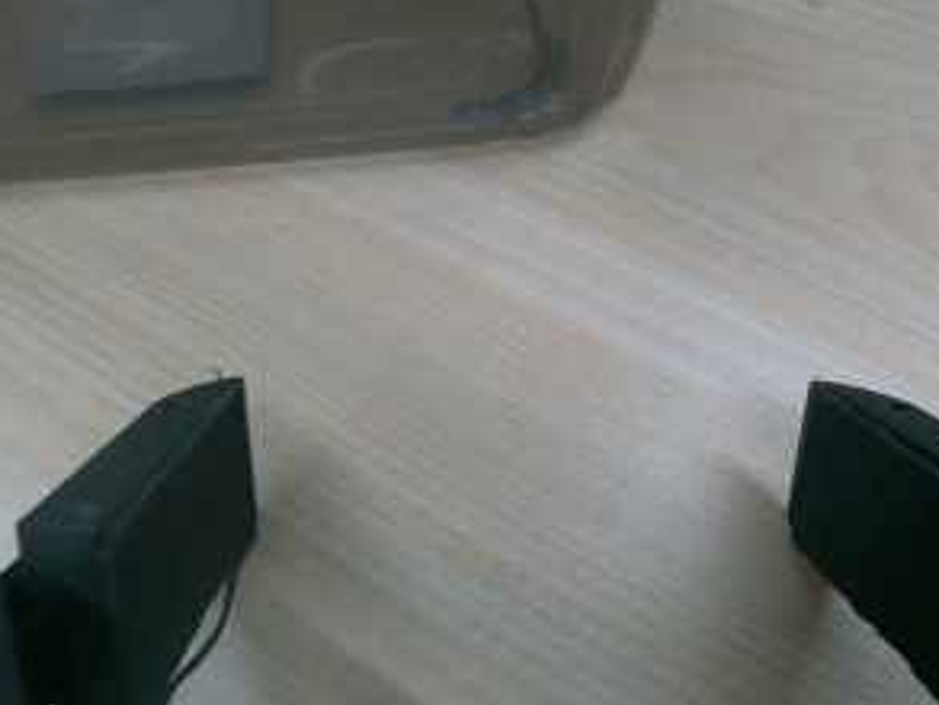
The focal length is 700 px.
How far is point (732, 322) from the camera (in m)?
0.120
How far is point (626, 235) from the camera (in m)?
0.129
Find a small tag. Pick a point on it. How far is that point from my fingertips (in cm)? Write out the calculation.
Where the fingertips would meet: at (515, 411), depth ≈ 11.2 cm
Small tag: at (123, 36), depth ≈ 15.6 cm
Ahead = object depth - fingertip depth = 15.6 - 11.2 = 4.4 cm
Right of the fingertips ≈ -8.5 cm
Down from the fingertips ≈ -8.2 cm
Distance = √(ahead² + right² + down²) = √(4.4² + (-8.5)² + (-8.2)²) = 12.6 cm
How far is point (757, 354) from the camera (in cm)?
11.7
